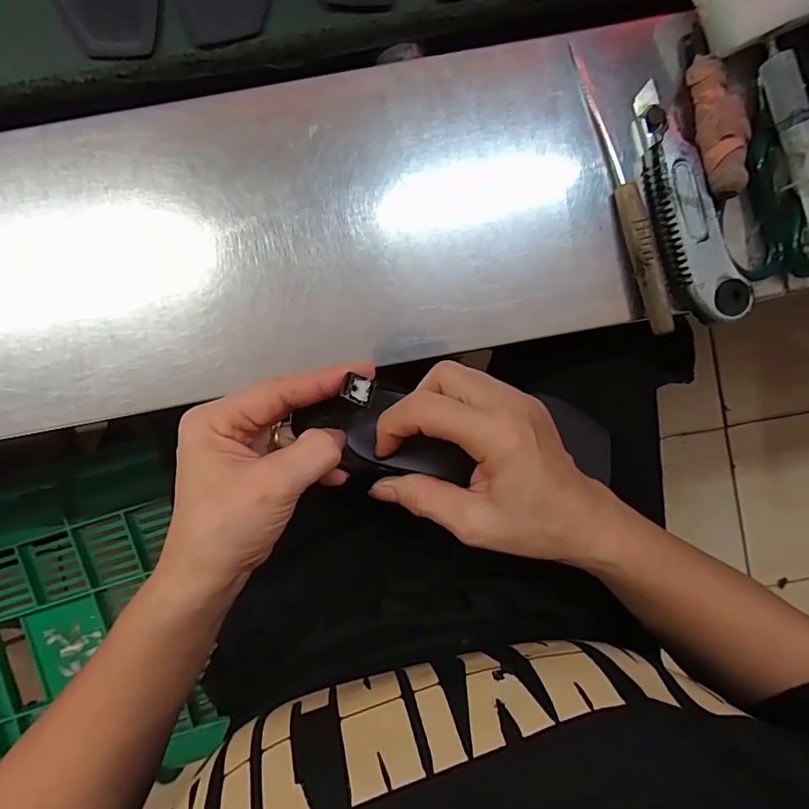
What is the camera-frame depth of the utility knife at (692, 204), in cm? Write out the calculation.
Edge pixels: (637, 94), (731, 322)
Real span across the view: about 16.1 cm
Span in the image = sqrt((731 - 637)^2 + (322 - 94)^2) = 247 px
Focal length: about 480 px
Depth = focal length * real span / span in the image = 480 * 16.1 / 247 = 31.3 cm
